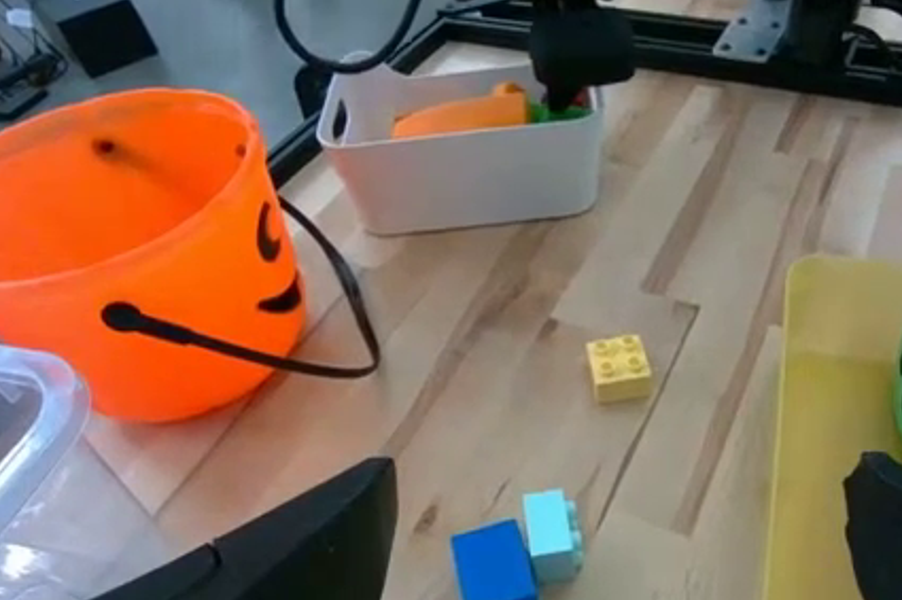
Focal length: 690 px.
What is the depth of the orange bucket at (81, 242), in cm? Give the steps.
True size ≈ 19.5 cm
Edge pixels: (51, 111), (144, 422)
Size in pixels = sqrt((144 - 51)^2 + (422 - 111)^2) = 325 px
Depth = focal length * true size / size in pixels = 690 * 19.5 / 325 = 41.4 cm
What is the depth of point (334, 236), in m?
0.521
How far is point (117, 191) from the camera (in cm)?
43.7
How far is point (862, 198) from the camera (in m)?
0.500
